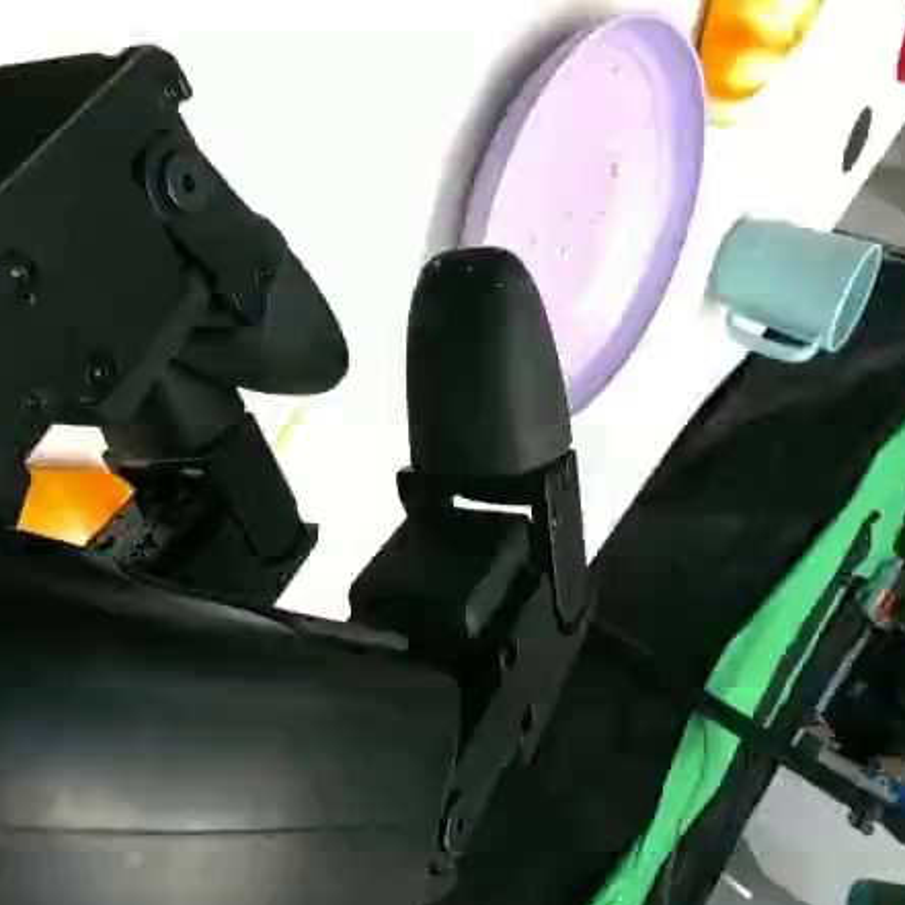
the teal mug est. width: 12cm
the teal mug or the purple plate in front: the purple plate
